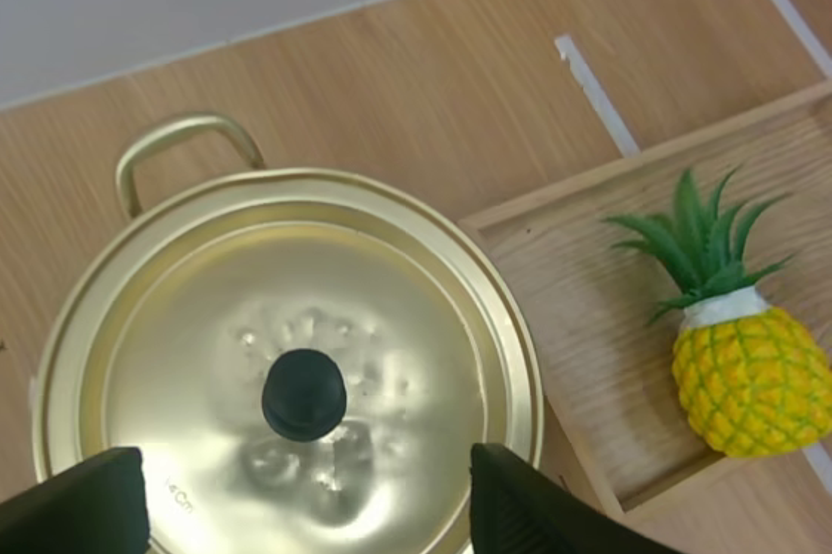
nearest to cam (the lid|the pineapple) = lid
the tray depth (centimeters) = 29.3
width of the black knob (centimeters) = 2.5
